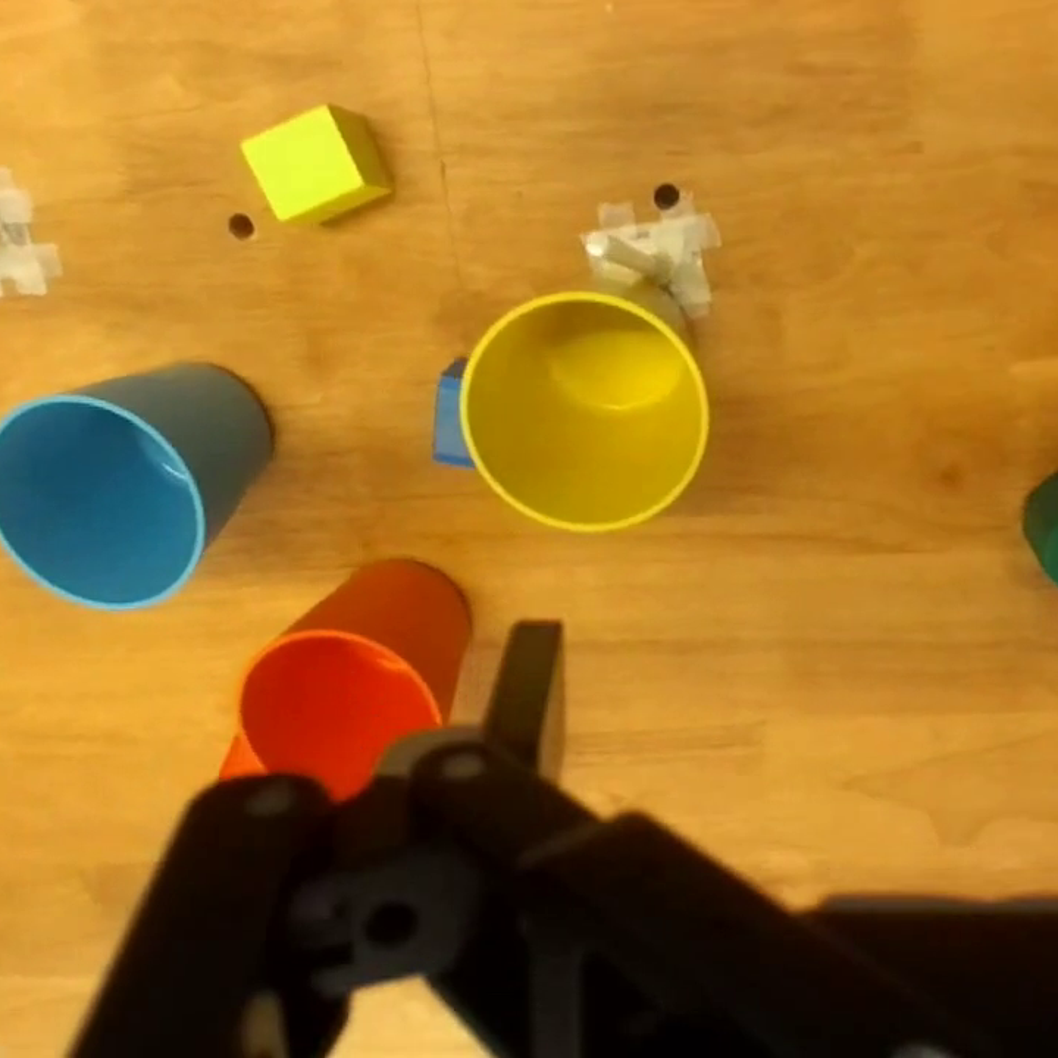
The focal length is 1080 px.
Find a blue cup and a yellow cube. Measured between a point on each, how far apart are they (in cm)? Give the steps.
Blue cup: at (122, 460), depth ≈ 42.8 cm
Yellow cube: at (319, 171), depth ≈ 36.4 cm
Offset in the image plane ≈ 13.5 cm
Depth offset = 42.8 − 36.4 = 6.4 cm
Distance = √(offset in the image plane² + depth offset²) = √(13.5² + 6.4²) = 14.9 cm
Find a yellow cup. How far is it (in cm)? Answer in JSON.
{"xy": [579, 391], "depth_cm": 41.0}
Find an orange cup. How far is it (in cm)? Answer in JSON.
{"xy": [351, 681], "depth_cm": 45.1}
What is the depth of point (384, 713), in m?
0.451
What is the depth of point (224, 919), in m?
0.091
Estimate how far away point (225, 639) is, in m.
0.481
